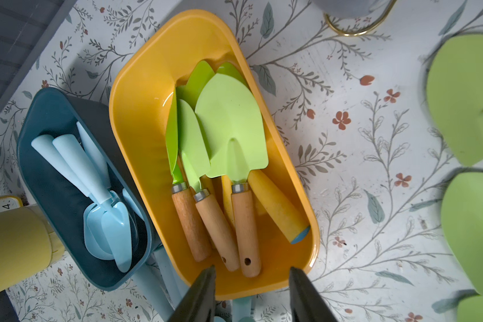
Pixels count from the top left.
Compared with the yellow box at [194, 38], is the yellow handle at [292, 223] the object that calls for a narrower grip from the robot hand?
yes
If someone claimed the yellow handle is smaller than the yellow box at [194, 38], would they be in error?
no
